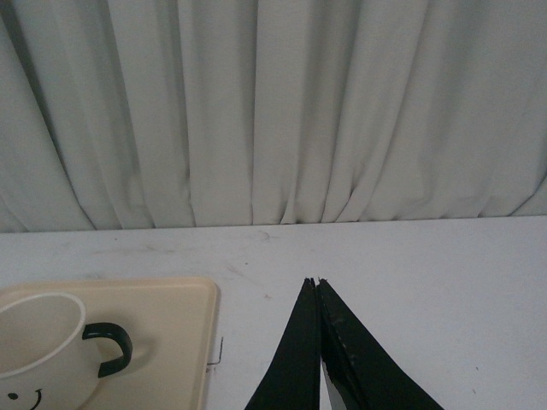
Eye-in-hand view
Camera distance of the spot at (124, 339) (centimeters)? About 32.2 cm from the camera.
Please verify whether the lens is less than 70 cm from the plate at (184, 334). Yes.
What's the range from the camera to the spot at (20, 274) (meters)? The depth is 0.500 m.
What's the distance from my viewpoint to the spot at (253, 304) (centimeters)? The depth is 44.8 cm.
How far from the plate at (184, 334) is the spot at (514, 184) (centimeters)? Somewhere around 58.2 cm.
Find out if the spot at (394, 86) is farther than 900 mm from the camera No.
